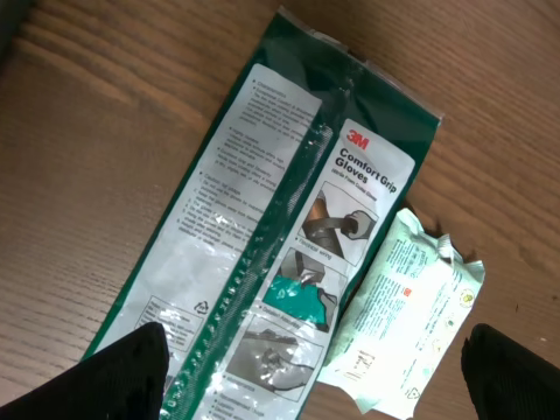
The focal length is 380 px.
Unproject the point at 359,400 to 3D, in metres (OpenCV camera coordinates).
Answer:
(0.055, 0.131, 0.255)

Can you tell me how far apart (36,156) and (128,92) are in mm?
65

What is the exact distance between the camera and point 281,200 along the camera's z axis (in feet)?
0.790

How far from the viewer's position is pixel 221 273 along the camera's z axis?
0.783 ft

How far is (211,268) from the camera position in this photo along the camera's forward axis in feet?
0.781

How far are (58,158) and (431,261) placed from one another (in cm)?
24.4

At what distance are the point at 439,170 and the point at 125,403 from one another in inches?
10.17

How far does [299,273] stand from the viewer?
0.242 metres

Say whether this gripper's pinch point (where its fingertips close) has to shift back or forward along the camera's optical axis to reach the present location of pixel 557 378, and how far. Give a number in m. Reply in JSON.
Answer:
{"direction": "back", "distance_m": 0.033}

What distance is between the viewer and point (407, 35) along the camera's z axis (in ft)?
0.897

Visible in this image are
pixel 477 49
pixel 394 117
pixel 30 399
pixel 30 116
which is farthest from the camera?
pixel 477 49

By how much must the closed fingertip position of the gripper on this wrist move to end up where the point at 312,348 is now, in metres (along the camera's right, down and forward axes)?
(0.014, 0.056, 0.149)

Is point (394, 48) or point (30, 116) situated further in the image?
point (394, 48)

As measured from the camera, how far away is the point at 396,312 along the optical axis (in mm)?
247

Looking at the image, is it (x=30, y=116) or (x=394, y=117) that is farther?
(x=394, y=117)

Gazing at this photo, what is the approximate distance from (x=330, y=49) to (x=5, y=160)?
21.2cm

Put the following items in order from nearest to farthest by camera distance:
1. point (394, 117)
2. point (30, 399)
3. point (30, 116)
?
point (30, 399), point (30, 116), point (394, 117)

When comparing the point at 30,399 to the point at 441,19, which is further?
the point at 441,19

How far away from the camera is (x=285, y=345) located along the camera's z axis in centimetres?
24.2

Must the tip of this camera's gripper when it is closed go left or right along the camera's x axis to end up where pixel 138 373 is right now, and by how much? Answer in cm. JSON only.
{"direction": "left", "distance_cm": 3.8}

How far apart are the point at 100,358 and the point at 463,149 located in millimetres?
281

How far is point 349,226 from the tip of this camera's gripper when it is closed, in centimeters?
15.8

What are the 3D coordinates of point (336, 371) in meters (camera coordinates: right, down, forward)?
(0.038, 0.107, 0.249)

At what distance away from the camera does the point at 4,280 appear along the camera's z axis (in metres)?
0.233

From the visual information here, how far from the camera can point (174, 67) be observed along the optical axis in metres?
0.247

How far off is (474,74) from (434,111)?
0.047 metres

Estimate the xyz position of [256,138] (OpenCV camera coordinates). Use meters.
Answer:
(-0.015, -0.045, 0.243)
